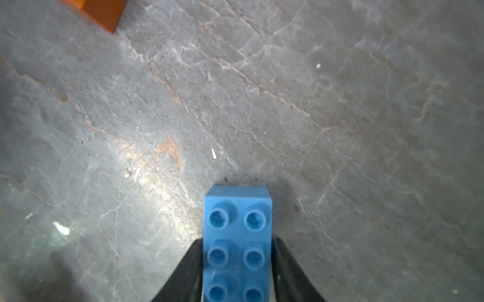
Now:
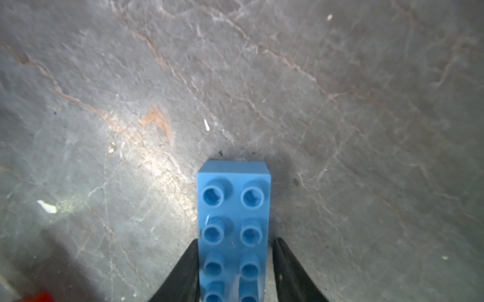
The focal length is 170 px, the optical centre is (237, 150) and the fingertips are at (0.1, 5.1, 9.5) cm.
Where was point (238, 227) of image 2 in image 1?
[241, 250]
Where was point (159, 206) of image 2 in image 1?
[166, 230]
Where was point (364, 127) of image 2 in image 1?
[357, 156]
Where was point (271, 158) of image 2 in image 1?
[272, 184]
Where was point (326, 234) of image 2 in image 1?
[329, 262]
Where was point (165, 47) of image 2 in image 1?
[181, 89]
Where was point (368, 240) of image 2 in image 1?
[372, 270]
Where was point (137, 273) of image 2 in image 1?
[138, 300]
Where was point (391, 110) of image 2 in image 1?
[379, 142]
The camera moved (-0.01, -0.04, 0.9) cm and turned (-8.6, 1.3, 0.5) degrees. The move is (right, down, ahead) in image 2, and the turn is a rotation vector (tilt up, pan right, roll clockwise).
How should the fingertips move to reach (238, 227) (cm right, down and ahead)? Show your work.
Same point in image 1: (241, 250)
Lens distortion: small
With the camera's turn undone = (241, 250) rotated by (8.6, -1.3, -0.5) degrees = (238, 218)
Parallax in y = 218 - 227 = -9 px, too small to triangulate
Depth by eye ≈ 7.6 cm
Right of the camera ≈ 0.0 cm
Down from the camera ≈ 3.2 cm
Offset = (right, down, depth) - fingertips = (0.0, 3.2, 7.6) - (0.1, 5.1, 9.5) = (-0.1, -1.9, -1.9) cm
Would the fingertips close on that exact spot? no
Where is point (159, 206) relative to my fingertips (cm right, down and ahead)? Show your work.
Same point in image 1: (166, 230)
Lens distortion: small
With the camera's turn undone = (166, 230) rotated by (8.6, -1.3, -0.5) degrees = (166, 202)
Parallax in x = 166 - 159 = 7 px, too small to triangulate
Depth by eye ≈ 9.6 cm
Right of the camera ≈ -4.4 cm
Down from the camera ≈ 3.0 cm
Offset = (right, down, depth) - fingertips = (-4.4, 3.0, 9.6) - (0.1, 5.1, 9.5) = (-4.5, -2.1, 0.1) cm
Would the fingertips close on that exact spot? no
